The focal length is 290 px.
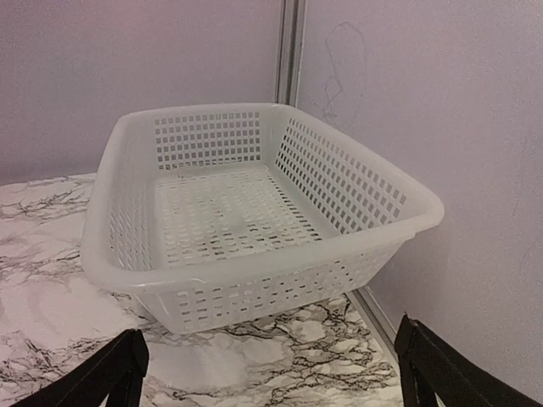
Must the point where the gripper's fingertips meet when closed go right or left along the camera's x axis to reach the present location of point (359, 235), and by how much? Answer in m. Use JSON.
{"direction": "right", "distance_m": 0.055}

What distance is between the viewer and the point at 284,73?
0.472 metres

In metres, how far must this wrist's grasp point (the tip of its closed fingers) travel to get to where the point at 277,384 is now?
0.119

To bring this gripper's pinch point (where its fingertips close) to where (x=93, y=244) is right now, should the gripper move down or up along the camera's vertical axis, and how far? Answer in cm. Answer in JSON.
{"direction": "up", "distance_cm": 2.7}

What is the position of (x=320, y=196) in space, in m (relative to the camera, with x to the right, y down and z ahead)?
(0.069, -0.006, 0.357)

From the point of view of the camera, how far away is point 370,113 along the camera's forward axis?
0.303 metres

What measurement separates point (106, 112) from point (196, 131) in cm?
16.8

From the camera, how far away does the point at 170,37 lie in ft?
1.316

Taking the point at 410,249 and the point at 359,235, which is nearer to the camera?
the point at 359,235

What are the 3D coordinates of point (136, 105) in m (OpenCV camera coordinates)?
(-0.215, -0.160, 0.440)

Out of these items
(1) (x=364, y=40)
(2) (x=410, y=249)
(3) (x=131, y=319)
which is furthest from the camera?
(1) (x=364, y=40)

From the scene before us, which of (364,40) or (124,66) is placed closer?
(364,40)

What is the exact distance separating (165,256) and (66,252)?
0.407 ft

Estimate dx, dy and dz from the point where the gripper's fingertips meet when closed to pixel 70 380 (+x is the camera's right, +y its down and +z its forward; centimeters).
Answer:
(-5.4, -0.3, -3.6)

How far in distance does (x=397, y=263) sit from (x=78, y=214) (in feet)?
1.296

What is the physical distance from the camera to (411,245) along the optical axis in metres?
0.254

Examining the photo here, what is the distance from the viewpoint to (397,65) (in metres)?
0.247

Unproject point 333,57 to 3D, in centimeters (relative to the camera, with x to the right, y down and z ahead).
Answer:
(9.4, -19.7, 35.9)

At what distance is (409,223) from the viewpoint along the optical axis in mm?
183

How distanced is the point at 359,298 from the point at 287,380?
109 millimetres

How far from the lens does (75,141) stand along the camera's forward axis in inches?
17.01

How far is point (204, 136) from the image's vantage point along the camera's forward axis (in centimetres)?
43.5

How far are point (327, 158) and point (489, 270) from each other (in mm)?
230

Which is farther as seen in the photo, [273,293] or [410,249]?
[410,249]

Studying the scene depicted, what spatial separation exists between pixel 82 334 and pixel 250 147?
0.360 m

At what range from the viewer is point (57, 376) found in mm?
158

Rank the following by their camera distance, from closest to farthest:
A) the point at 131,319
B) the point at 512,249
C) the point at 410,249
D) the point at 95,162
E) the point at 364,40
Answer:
the point at 512,249
the point at 131,319
the point at 410,249
the point at 364,40
the point at 95,162
